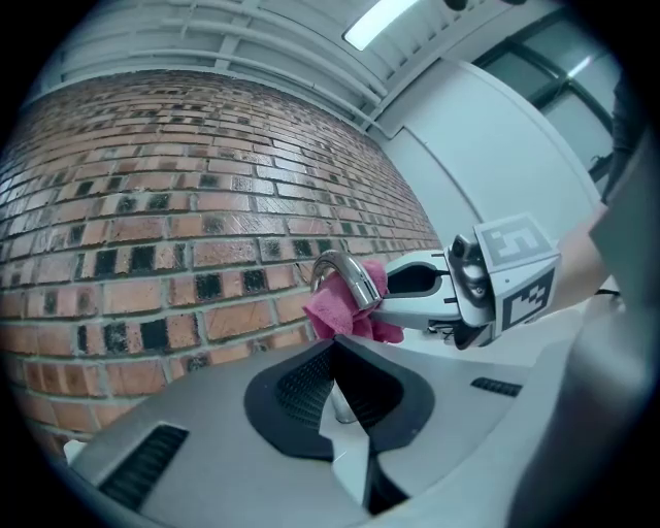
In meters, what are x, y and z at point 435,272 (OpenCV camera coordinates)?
(0.112, 0.012, 0.150)

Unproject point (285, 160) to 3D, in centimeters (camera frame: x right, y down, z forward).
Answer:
(-15.4, -33.4, 44.5)

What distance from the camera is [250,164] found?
356mm

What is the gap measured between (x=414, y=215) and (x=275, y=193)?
3.205 feet

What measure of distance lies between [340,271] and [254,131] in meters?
0.61

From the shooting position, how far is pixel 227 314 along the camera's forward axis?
0.710 feet

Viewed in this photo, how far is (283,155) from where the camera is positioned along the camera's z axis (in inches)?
17.70

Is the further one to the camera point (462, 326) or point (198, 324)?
point (198, 324)

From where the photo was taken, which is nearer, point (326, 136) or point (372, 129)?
point (326, 136)

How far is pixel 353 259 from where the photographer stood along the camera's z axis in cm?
14.9

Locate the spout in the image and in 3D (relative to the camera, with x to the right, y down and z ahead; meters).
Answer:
[345, 275], at (0.013, 0.013, 0.141)

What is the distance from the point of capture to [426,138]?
43.90 inches

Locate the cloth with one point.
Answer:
(343, 312)

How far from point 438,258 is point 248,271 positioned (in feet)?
0.97

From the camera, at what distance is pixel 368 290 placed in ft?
0.42

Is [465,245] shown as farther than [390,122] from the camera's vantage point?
No

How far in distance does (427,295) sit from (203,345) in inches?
11.91

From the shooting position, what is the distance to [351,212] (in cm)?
53.1

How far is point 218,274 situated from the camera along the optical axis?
0.754ft
